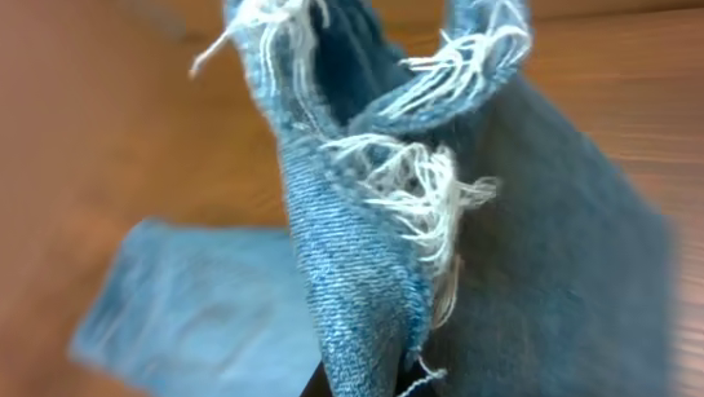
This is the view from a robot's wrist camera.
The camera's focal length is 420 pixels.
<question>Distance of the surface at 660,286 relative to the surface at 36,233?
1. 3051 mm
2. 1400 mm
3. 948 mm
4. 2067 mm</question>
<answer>3</answer>
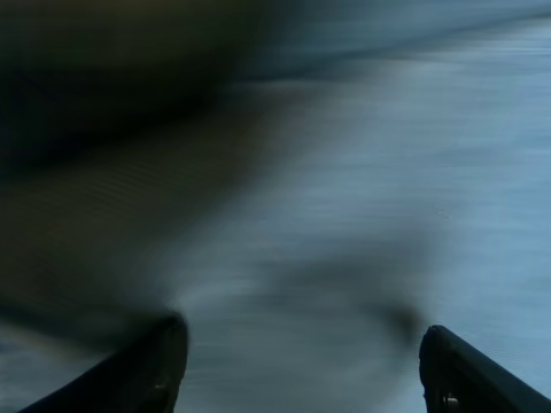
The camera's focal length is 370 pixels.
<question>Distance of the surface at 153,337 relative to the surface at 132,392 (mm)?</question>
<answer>13 mm</answer>
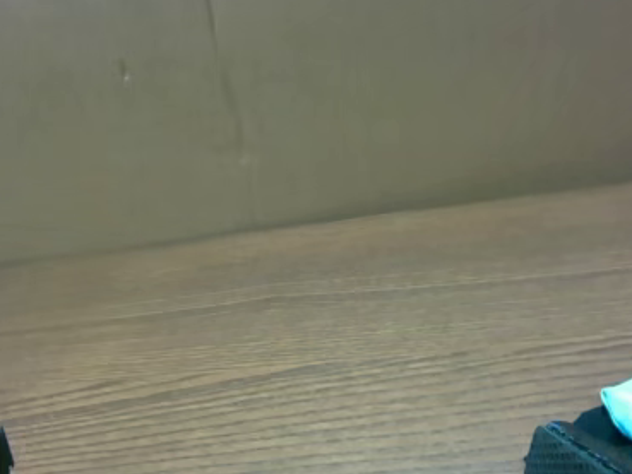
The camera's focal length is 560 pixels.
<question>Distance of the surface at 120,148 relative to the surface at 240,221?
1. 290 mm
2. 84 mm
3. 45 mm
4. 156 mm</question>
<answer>4</answer>
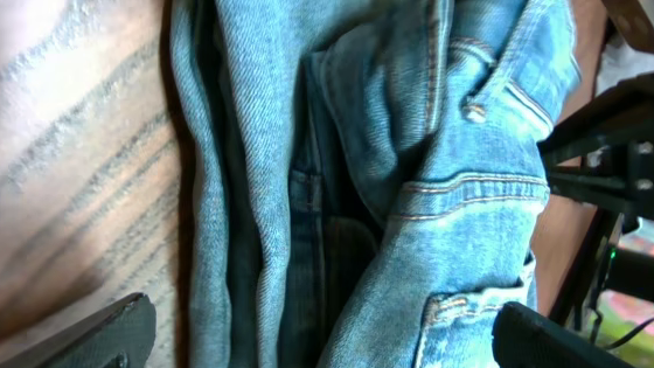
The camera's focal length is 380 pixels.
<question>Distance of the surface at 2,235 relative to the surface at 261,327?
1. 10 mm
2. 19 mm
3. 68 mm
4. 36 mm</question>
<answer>3</answer>
